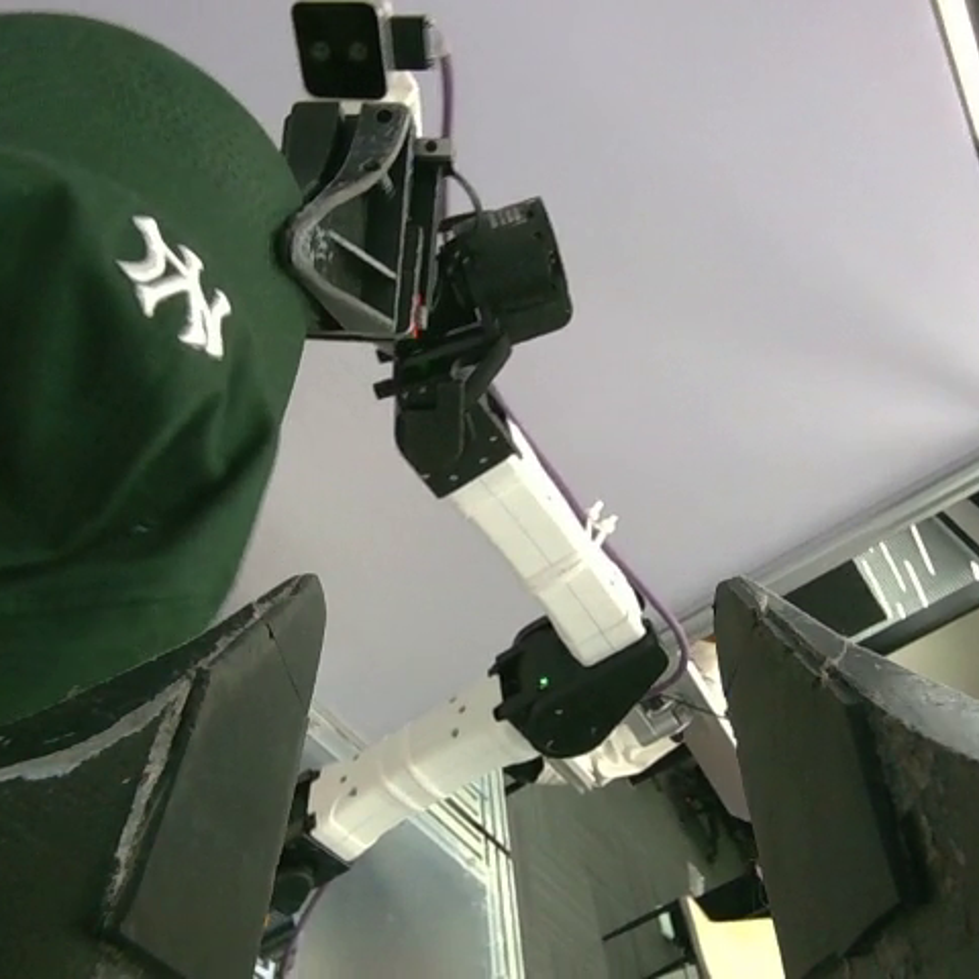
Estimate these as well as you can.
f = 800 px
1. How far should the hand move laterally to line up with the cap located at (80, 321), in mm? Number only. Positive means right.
-101
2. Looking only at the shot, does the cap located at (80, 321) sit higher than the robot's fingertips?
yes
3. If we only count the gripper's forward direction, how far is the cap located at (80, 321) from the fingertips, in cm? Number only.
6.4
